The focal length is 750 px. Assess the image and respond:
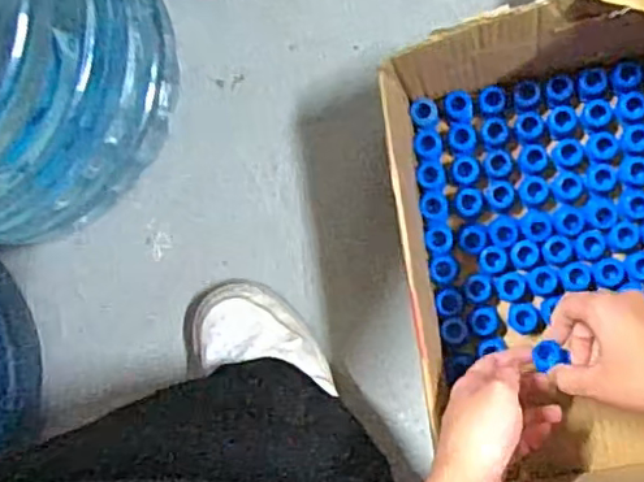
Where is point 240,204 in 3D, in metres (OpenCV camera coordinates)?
(-0.064, -0.030, 0.614)

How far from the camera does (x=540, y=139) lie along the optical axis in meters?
0.53

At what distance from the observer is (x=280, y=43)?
1.959ft

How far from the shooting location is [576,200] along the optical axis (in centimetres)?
52.3

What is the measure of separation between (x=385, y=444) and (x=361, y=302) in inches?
4.36

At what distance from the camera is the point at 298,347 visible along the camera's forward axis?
55.1cm

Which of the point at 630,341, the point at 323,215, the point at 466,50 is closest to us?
the point at 630,341

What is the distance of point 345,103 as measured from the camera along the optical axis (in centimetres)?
58.2

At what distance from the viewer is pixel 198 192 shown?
2.030ft

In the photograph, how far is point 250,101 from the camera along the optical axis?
23.70 inches

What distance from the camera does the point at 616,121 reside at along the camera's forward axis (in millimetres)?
516

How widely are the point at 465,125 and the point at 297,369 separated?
214mm

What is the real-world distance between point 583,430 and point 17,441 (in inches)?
16.49

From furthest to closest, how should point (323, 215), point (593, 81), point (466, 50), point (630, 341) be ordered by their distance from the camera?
point (323, 215), point (593, 81), point (466, 50), point (630, 341)

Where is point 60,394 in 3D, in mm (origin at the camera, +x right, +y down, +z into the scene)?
(-204, 121, 622)

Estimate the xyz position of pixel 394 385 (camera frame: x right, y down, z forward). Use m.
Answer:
(0.057, 0.111, 0.574)

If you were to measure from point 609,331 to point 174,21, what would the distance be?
0.40 m

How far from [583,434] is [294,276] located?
0.25m

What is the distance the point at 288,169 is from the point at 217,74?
0.302 feet

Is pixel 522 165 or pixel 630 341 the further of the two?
pixel 522 165

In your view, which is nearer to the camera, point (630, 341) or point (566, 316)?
point (630, 341)

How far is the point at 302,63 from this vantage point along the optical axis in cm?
59.2

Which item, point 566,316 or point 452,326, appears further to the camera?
point 452,326
